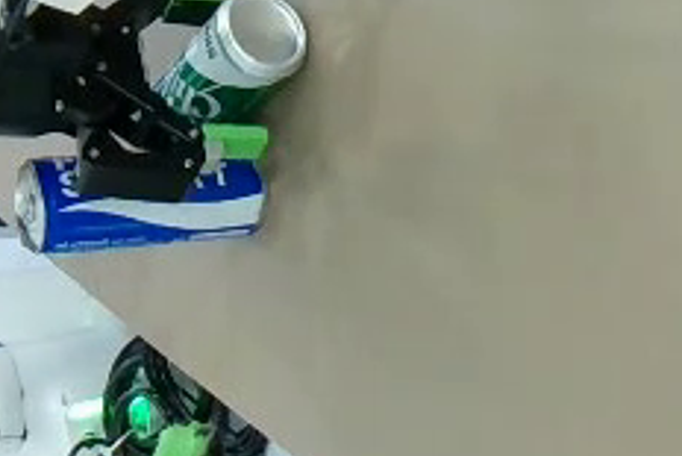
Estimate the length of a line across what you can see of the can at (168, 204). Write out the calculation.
Real size ≈ 12.5 cm
Endpoints: (16, 204), (263, 204)
Size in pixels = 263 − 16 = 247 px
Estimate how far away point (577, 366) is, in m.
0.378
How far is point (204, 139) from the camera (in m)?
0.515
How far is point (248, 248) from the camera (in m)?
0.578
